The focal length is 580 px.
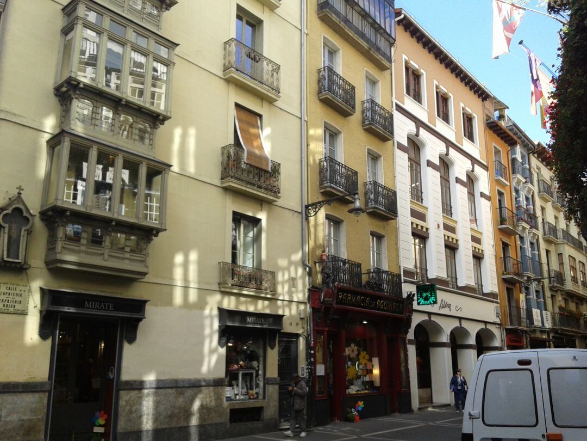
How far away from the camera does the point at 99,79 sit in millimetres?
12641

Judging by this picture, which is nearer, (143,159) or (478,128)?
(143,159)

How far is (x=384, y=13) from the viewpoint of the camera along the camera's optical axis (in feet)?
81.1

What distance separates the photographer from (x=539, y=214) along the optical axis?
39.5m

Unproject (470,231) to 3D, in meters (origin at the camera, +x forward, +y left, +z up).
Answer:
(29.38, -9.01, -0.54)

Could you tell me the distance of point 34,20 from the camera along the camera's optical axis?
12.6 metres

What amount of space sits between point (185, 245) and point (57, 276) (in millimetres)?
3550

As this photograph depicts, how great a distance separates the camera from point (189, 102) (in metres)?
15.7

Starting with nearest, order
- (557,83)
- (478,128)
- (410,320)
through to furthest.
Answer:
(557,83) < (410,320) < (478,128)

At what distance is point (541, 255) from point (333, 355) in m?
23.7

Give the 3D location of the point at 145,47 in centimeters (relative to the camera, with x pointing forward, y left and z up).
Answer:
(1382, 355, 414)

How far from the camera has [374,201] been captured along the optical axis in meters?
21.6

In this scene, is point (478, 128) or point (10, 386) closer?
point (10, 386)

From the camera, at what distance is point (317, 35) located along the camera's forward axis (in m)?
21.1

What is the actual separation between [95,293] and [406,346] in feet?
44.7

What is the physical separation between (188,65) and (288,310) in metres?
7.64

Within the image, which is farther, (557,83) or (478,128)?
(478,128)

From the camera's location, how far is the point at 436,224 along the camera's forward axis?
26359 millimetres

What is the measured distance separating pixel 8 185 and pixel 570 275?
127 feet

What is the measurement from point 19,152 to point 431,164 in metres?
19.5

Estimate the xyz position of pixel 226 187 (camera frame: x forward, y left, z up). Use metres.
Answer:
(16.14, 1.86, 0.92)

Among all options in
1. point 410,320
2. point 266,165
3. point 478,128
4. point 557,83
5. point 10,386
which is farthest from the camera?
point 478,128

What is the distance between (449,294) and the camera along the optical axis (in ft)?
86.1
